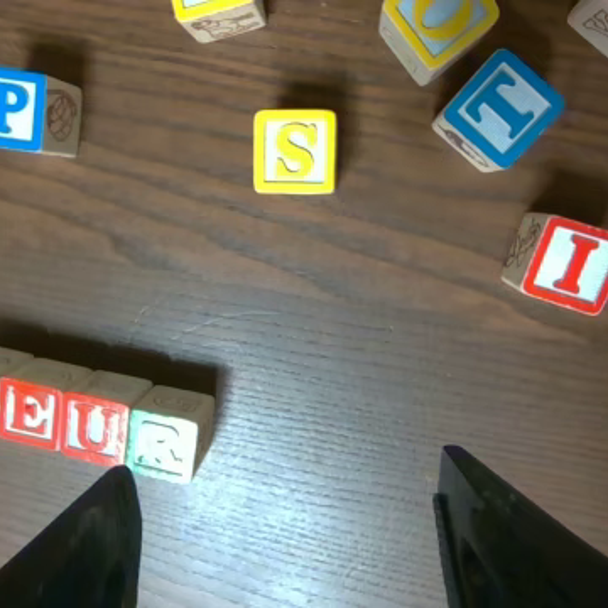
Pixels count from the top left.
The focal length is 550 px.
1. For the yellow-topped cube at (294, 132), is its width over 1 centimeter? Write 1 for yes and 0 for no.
1
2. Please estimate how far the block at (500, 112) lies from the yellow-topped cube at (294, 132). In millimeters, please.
72 millimeters.
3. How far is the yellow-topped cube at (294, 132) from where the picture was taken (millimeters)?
199 millimeters.
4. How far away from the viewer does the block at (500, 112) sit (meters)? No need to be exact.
0.19 meters.
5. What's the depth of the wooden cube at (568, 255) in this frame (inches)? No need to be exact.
8 inches.
